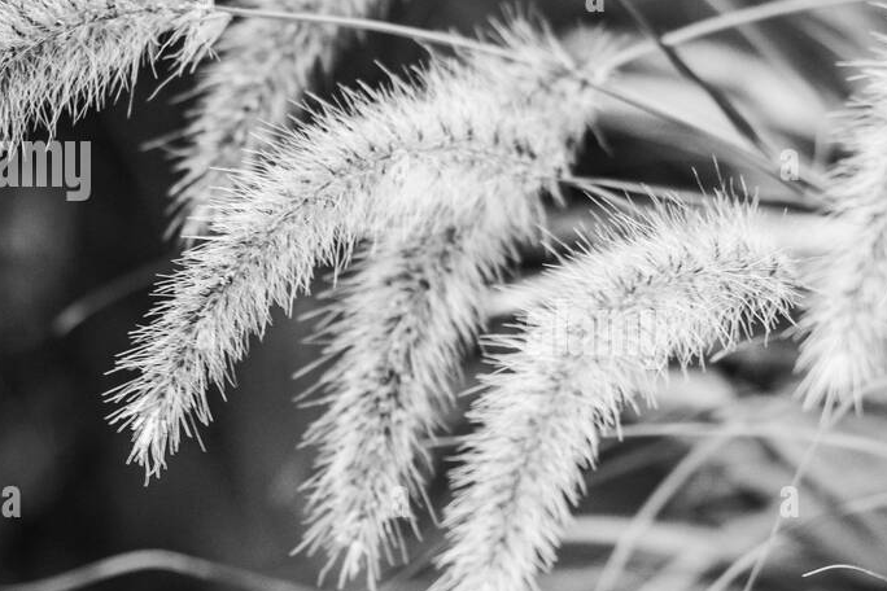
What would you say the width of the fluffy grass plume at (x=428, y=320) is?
2.6 centimetres
